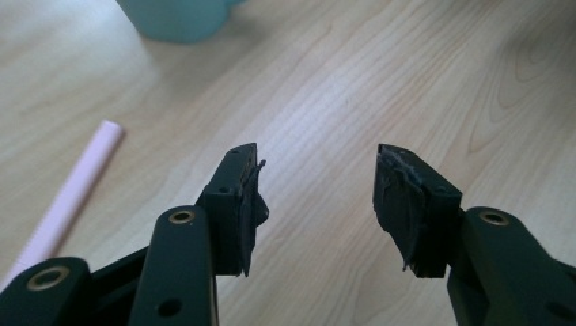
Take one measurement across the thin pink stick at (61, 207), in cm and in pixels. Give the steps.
True span ≈ 1.4 cm
Edges: (53, 202), (75, 216)
Apparent span = sqrt((75 - 53)^2 + (216 - 202)^2) = 26 px
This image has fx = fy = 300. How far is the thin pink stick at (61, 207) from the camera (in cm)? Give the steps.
Distance from the camera = focal length * true span / apparent span = 300 * 1.4 / 26 = 16.2 cm
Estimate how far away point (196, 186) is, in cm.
16.5
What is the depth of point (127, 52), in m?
0.19
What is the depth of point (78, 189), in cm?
15.9
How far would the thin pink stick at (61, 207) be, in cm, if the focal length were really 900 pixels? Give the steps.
Distance from the camera = focal length * true span / apparent span = 900 * 1.4 / 26 = 48.5 cm
